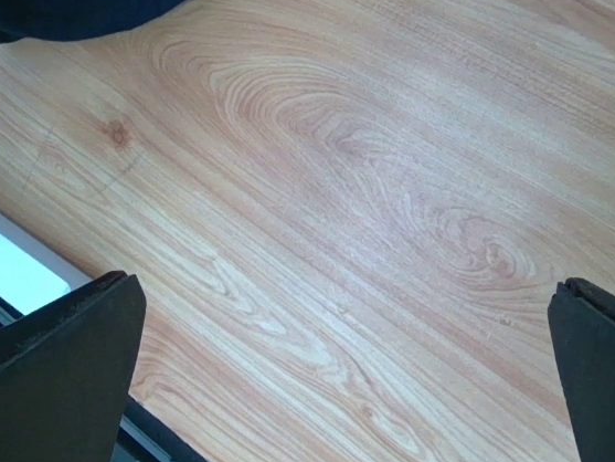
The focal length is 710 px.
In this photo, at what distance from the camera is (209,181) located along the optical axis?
13.74 inches

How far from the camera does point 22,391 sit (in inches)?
3.95

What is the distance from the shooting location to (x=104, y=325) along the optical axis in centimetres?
13.1

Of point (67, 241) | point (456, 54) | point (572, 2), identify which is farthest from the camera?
point (67, 241)

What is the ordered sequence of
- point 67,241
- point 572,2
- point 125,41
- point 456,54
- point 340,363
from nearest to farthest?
1. point 572,2
2. point 456,54
3. point 340,363
4. point 125,41
5. point 67,241

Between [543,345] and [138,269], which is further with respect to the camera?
[138,269]

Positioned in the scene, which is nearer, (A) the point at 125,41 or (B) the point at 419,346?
(B) the point at 419,346

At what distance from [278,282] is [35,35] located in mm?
173

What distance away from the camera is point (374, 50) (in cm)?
30.8

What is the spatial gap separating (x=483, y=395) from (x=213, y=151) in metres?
0.17

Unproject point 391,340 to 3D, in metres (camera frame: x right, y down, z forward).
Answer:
(0.038, 0.048, 0.316)

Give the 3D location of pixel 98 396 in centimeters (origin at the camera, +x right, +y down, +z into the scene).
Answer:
(-3.7, 2.9, 12.9)

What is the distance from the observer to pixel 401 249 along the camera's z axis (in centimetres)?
31.0

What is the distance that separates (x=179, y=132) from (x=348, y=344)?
0.13 meters

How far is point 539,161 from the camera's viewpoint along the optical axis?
0.28 metres

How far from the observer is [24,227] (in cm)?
40.3

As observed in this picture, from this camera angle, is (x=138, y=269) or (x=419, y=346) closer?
(x=419, y=346)

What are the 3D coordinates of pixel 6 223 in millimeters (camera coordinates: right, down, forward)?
(-163, -4, 395)

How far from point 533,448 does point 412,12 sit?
0.622 feet

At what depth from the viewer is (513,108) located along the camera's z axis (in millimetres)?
285

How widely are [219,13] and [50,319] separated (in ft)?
0.83

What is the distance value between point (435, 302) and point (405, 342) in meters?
0.02

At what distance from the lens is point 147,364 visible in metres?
0.38
